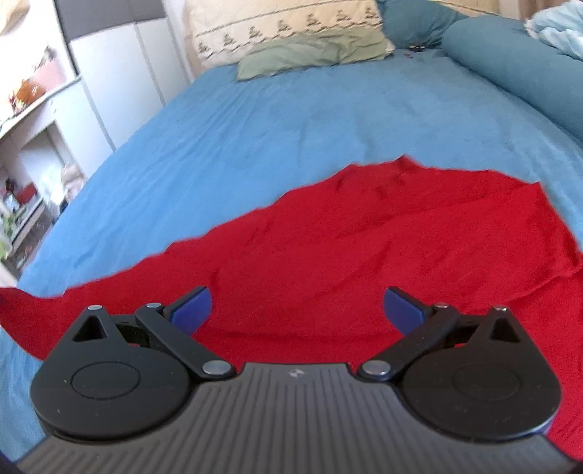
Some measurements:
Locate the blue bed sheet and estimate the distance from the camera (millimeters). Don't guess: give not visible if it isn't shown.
column 254, row 138, 555 millimetres
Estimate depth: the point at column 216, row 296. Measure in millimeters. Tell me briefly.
Approximately 272 millimetres.
